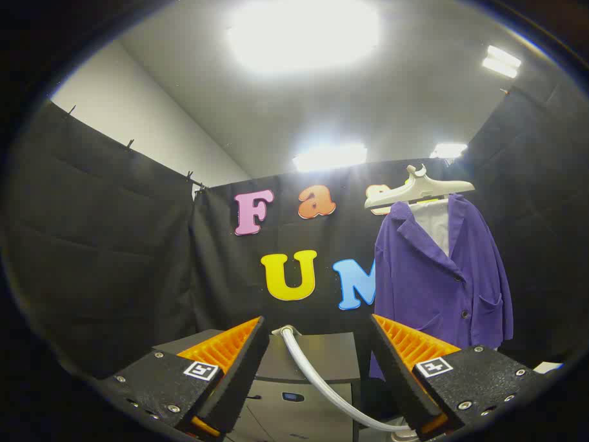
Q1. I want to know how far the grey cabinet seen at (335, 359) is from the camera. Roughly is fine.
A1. approximately 0.39 metres

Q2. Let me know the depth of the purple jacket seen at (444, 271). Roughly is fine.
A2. approximately 0.44 metres

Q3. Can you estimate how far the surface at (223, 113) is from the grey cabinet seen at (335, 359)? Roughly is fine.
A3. approximately 2.40 metres

